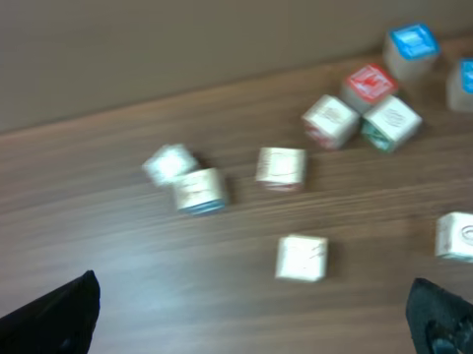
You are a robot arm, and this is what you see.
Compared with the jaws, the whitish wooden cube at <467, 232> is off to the right.
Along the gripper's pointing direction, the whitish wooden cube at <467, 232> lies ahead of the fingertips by 11.7 centimeters.
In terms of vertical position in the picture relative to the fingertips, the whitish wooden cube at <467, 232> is further up.
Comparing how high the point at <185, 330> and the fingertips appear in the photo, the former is lower.
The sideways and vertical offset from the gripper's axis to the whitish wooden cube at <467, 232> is 15.1 centimeters right and 5.9 centimeters down.
